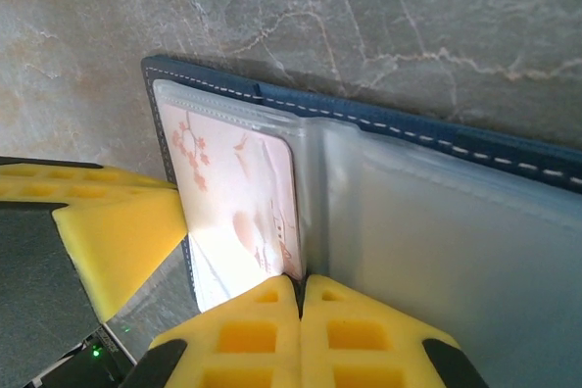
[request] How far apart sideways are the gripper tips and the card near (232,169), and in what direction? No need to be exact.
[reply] It comes to 2 cm to the left.
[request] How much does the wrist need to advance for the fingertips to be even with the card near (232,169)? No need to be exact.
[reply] The card near (232,169): 2 cm.
